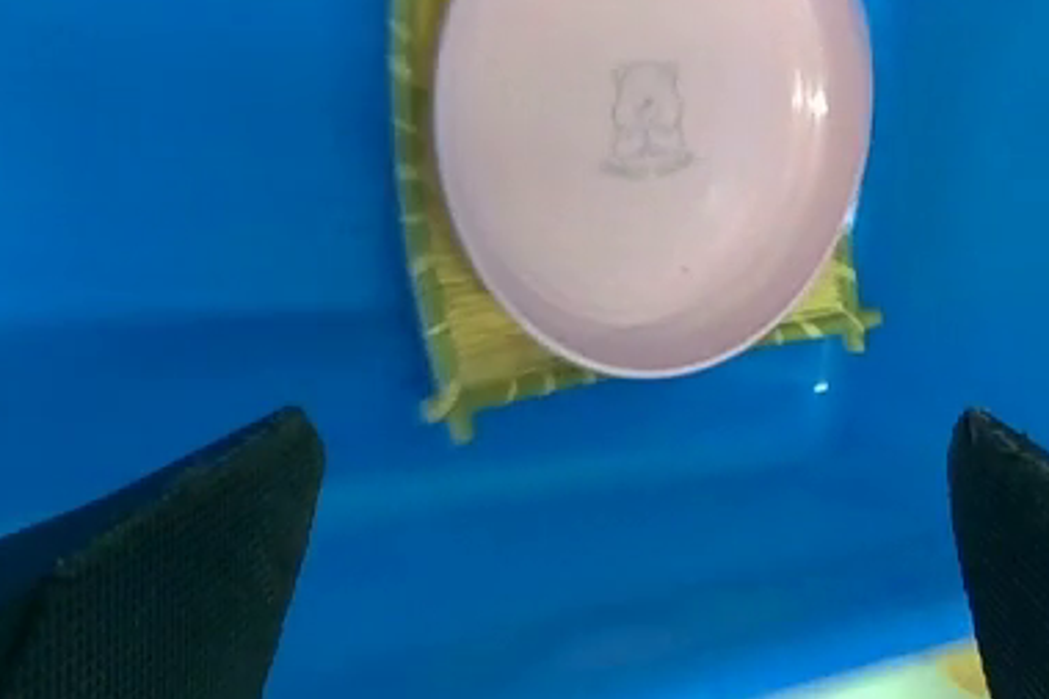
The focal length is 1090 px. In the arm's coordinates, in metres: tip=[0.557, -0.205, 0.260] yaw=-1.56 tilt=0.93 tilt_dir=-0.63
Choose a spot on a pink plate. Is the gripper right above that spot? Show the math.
Pink plate: pixel (655, 103)
Where the gripper would land: (166, 242)
Gap right in the picture ≈ 0.176 m
Gap up in the picture ≈ 0.043 m
Picture right, in the arm's axes = (cos(yaw), sin(yaw)) = (cos(-1.56), sin(-1.56)) = (0.011, -1.000)
Picture up, in the arm's axes = (-sin(yaw), cos(yaw)) = (1.000, 0.011)
Move = gap right × picture right + gap up × picture up = 0.176 × (0.011, -1.000) + 0.043 × (1.000, 0.011) = (0.045, -0.176) m
New position = tip + move = (0.557, -0.205) + (0.045, -0.176) = (0.602, -0.381) m
Length of the move = √(0.045² + (-0.176)²) = 0.182 m
Lined up (within 0.02 m)? 0.182 ≥ 0.02, so no
